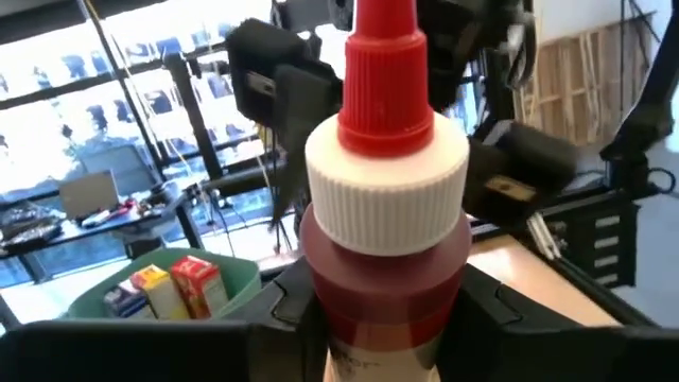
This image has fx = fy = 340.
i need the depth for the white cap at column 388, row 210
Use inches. It's roughly 2.0 in from the lens.
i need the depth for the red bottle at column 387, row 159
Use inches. It's roughly 2.1 in from the lens.
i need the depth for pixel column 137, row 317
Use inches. It's roughly 19.7 in from the lens.
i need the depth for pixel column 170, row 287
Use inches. It's roughly 21.3 in from the lens.
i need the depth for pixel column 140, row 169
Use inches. It's roughly 123.1 in from the lens.
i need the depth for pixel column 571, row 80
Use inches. It's roughly 122.7 in from the lens.
